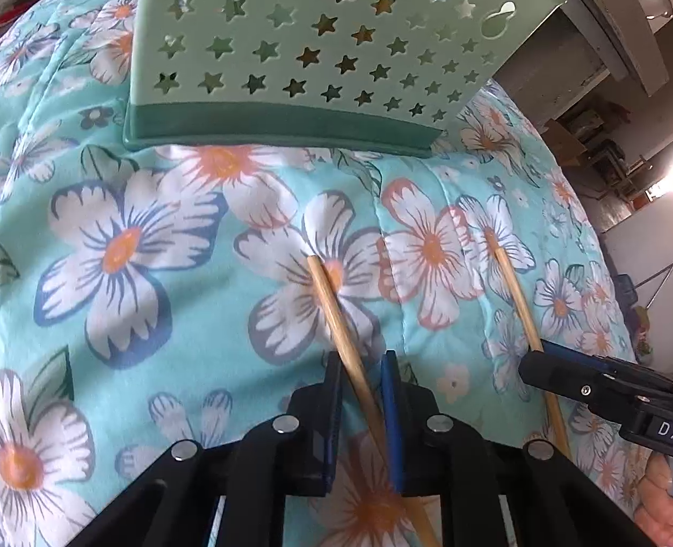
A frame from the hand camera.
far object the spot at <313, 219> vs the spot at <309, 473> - the spot at <313, 219>
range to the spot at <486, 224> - 18.3 cm
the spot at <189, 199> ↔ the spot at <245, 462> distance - 9.3 cm
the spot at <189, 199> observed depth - 11.4 cm
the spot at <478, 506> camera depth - 4.7 cm
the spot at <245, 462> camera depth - 6.4 cm
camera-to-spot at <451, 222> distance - 17.1 cm
